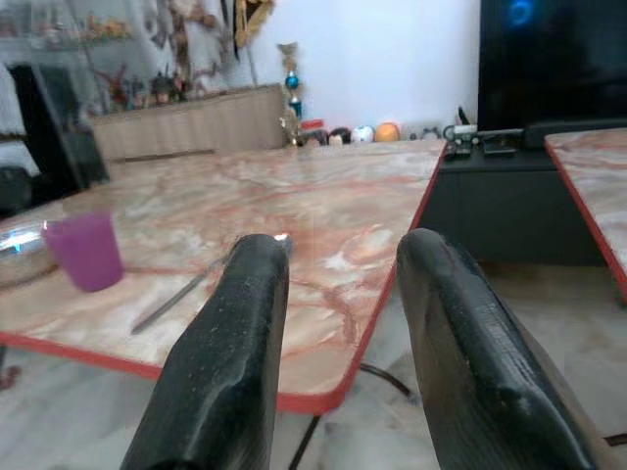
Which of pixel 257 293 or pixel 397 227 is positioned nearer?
pixel 257 293

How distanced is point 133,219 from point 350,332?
52.9 cm

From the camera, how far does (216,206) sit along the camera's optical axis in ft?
2.30

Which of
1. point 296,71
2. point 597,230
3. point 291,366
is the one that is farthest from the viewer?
point 296,71

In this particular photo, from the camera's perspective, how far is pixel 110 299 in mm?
429

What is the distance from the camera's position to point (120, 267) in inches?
18.74

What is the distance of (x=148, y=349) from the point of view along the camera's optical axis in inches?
13.15

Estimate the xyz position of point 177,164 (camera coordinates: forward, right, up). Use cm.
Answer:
(115.2, -41.0, 21.1)

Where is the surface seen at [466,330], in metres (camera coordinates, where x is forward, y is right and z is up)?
(0.063, 0.024, -0.015)

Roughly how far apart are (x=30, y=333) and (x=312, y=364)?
0.29 meters

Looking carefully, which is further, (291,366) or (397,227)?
(397,227)

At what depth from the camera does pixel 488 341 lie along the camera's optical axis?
2.35 inches

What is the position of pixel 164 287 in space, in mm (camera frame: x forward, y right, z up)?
(435, -170, -56)

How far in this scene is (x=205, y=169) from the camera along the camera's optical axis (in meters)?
1.01

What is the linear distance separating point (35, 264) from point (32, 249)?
0.02 metres

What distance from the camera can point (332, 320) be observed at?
1.099 feet

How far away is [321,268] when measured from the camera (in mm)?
422

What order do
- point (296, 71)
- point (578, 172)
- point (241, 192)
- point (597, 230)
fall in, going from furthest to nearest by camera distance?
point (296, 71) → point (241, 192) → point (578, 172) → point (597, 230)

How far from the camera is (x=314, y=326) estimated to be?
331 millimetres

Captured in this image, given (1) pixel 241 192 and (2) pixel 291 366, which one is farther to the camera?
(1) pixel 241 192

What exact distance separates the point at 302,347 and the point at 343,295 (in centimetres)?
7.8

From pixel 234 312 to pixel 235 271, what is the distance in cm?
1.5

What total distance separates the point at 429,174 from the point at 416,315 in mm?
651
